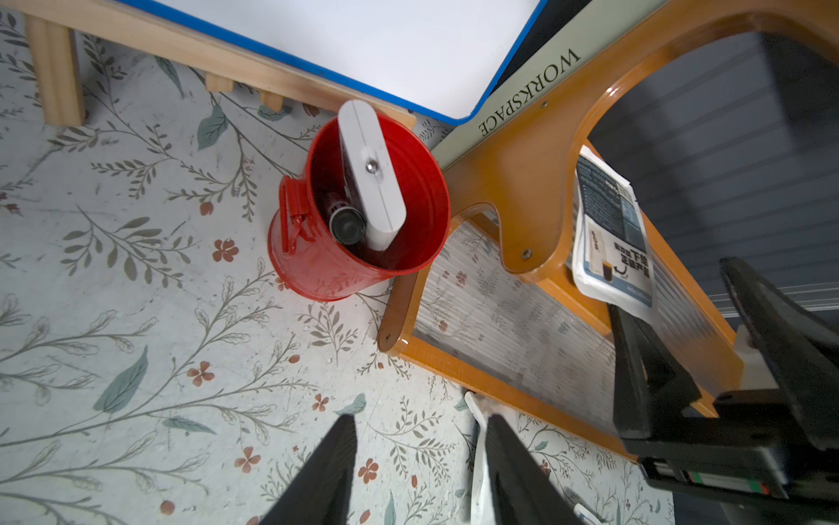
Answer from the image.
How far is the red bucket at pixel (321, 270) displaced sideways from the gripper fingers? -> left 2.4 in
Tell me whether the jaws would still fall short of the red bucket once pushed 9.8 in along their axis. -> no
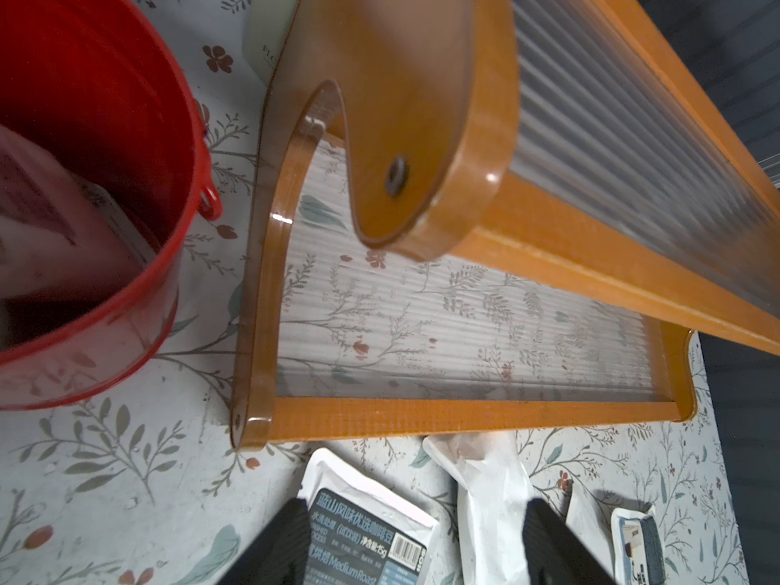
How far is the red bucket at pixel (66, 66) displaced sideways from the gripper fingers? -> left 4.0 in
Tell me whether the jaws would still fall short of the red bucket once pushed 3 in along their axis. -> no
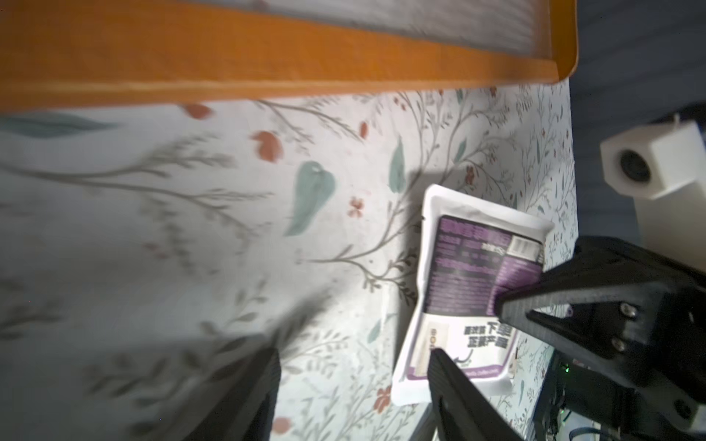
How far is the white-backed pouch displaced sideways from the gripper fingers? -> right 3.1 in
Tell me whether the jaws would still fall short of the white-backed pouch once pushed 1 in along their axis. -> yes
